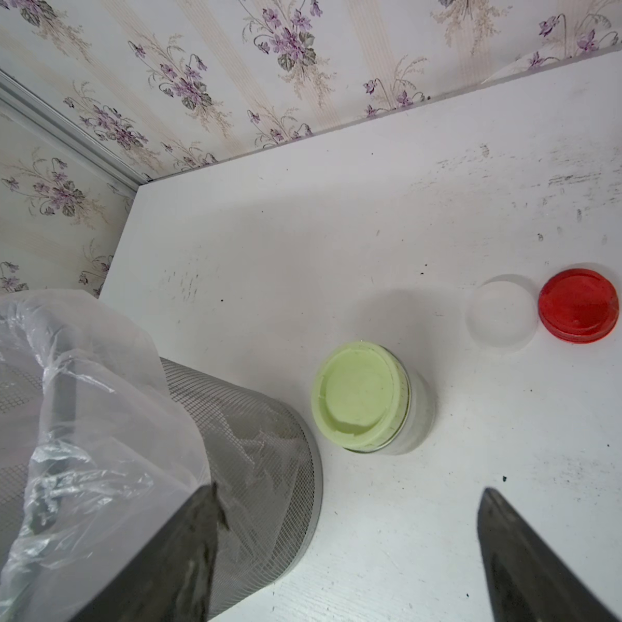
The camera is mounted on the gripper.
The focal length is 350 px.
**Ignoring left-right and up-down, how far ahead of the fingers along the approach axis is the green-lidded jar located at 370,398? Reply in plain English.**
The forward offset of the green-lidded jar located at 370,398 from the gripper's fingertips along the tool axis is 15.5 centimeters.

**Camera view: the red lid located at 577,299 left or right of the gripper? Reply in plain English.**
The red lid located at 577,299 lies to the gripper's right.

**Is the gripper lined up with the green-lidded jar located at 370,398 to within 4 centimeters? Write 1 for yes and 0 for no.**
0

